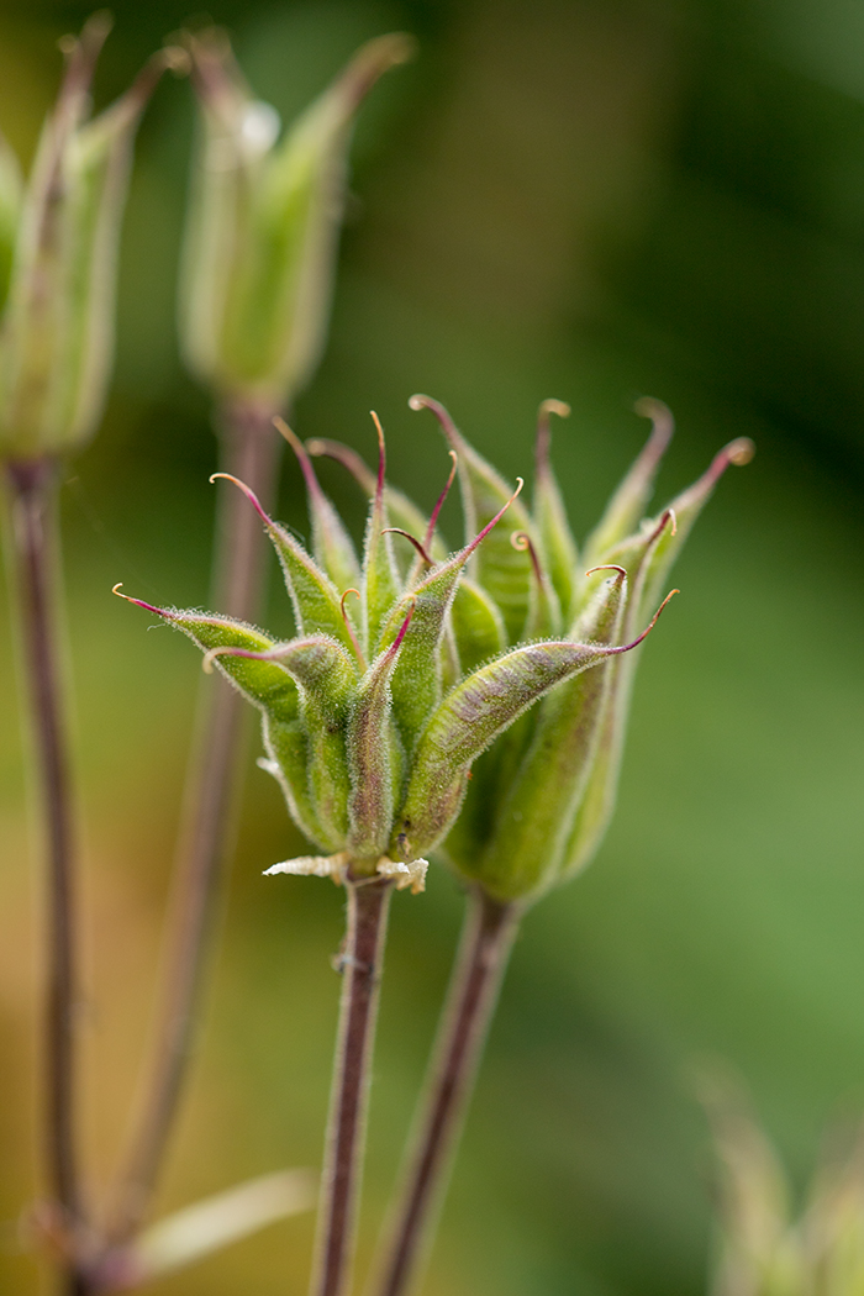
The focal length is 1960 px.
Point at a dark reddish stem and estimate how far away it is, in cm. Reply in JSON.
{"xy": [201, 809], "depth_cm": 14.2}
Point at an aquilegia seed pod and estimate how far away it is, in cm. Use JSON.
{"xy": [380, 684], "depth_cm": 9.3}
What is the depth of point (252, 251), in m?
0.145
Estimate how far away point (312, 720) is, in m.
0.095
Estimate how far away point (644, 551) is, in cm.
10.4
